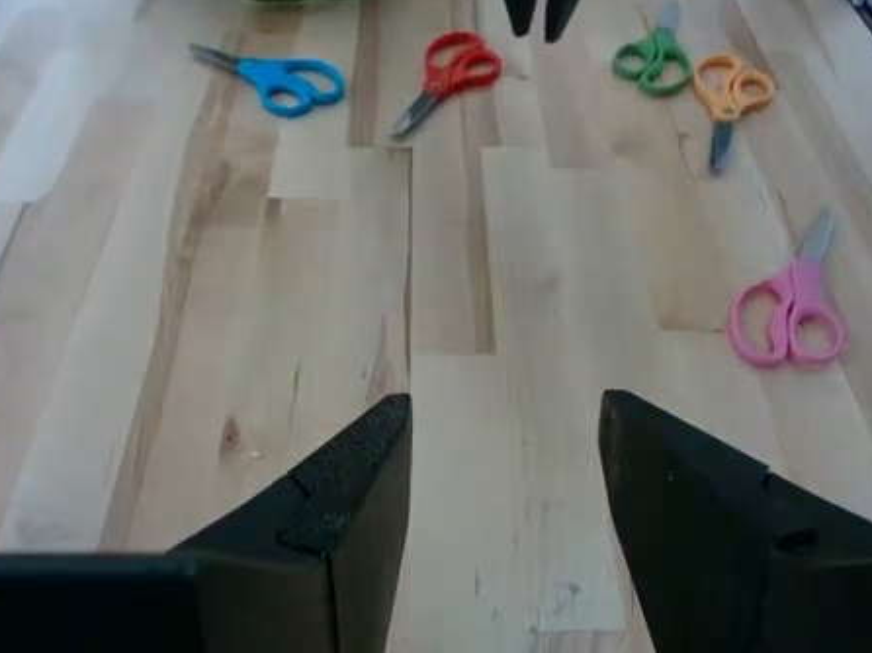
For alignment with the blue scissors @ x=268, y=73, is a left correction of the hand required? Yes.
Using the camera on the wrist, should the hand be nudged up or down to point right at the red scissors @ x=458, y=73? Up.
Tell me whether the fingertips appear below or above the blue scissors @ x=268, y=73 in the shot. Below.
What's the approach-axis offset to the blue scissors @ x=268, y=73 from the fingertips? 14.8 inches.
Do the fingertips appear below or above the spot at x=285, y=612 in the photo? Above.
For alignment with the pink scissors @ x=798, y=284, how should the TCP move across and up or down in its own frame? Right 7.1 inches / down 2.0 inches.
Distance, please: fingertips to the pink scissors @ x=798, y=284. 11.7 inches.
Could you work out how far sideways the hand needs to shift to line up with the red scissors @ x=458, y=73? Left 0.2 inches.
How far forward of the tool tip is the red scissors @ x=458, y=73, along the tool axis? 15.0 inches.
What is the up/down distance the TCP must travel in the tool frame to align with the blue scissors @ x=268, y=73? Up 2.3 inches.
